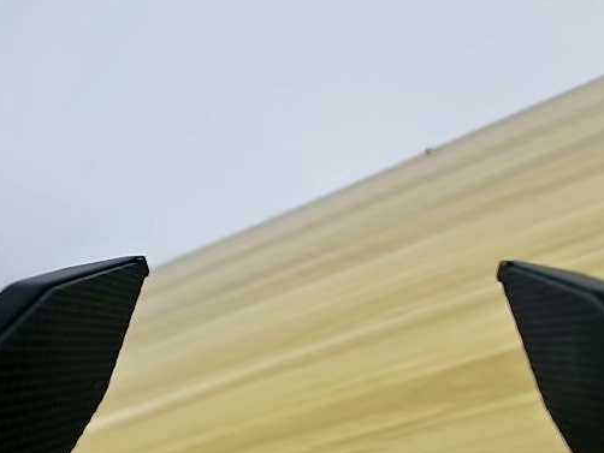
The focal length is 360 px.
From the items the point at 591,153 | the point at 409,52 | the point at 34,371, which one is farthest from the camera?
the point at 409,52

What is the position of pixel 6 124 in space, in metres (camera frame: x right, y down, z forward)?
(-0.473, -0.164, 0.592)

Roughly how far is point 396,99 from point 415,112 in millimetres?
37

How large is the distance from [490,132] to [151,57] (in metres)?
0.522

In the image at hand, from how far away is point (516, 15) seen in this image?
1.647 feet

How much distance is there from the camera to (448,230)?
0.393m

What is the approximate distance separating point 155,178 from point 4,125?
0.799ft

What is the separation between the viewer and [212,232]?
67.6cm

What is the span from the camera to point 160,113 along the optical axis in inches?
23.02

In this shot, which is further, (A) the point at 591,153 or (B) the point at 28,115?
(B) the point at 28,115

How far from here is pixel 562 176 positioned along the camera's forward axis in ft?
1.255

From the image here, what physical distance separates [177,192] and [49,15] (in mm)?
303

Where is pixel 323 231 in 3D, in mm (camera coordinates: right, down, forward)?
(31, 7, 536)

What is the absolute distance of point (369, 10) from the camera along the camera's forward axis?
1.676 ft

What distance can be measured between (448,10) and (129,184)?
0.566 m

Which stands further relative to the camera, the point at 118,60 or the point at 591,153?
the point at 118,60

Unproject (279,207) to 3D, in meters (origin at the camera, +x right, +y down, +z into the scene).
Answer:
(-0.039, -0.034, 0.645)

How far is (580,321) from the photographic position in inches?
2.52

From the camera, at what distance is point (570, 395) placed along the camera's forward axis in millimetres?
65

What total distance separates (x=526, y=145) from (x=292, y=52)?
346 millimetres

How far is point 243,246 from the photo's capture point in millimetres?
624

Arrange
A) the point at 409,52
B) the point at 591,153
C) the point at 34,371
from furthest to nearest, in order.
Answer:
the point at 409,52, the point at 591,153, the point at 34,371
